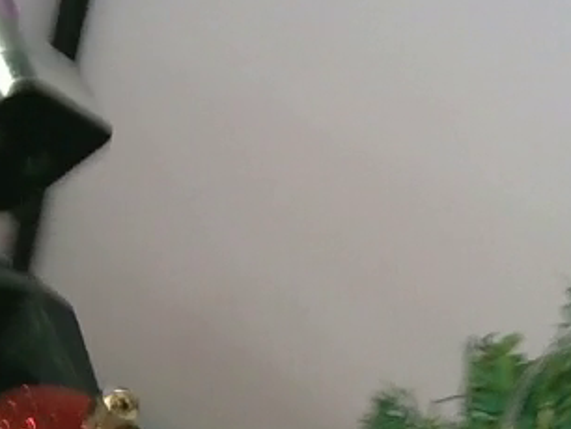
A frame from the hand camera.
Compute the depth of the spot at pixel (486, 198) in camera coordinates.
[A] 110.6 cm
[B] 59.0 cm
B
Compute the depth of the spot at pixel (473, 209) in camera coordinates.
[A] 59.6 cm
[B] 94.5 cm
A
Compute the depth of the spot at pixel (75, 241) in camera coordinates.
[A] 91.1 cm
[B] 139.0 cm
A
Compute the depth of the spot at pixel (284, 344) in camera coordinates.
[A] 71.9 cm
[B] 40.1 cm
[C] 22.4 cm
A
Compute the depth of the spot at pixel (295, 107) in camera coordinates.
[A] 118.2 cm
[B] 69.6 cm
B
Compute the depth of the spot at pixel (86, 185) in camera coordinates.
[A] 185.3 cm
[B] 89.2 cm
B
